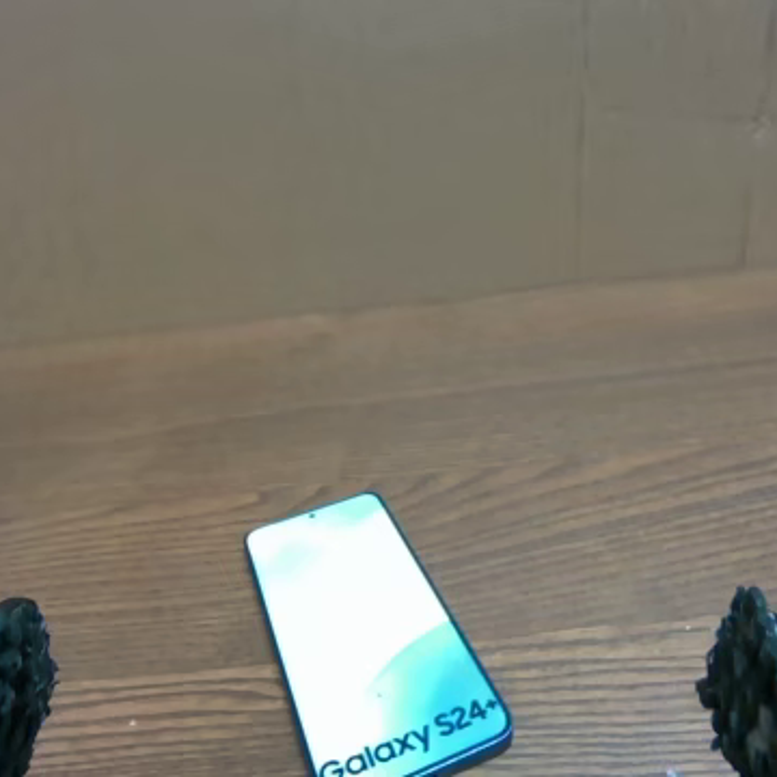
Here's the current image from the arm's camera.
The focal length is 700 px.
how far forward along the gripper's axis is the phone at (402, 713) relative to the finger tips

approx. 112 mm

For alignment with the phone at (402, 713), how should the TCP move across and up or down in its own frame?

4 mm right; 153 mm down

